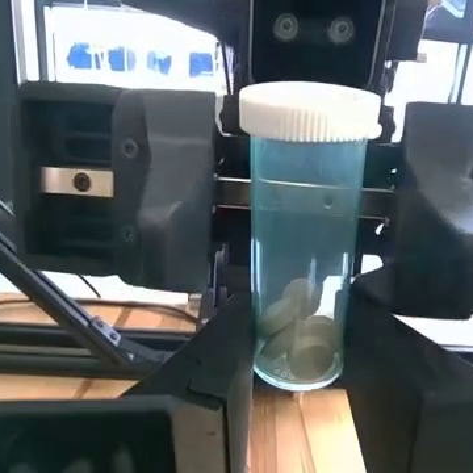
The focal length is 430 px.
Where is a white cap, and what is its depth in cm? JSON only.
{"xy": [314, 112], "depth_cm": 7.6}
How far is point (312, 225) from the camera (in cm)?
8.6
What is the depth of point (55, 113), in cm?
13.1
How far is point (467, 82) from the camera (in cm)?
332.0
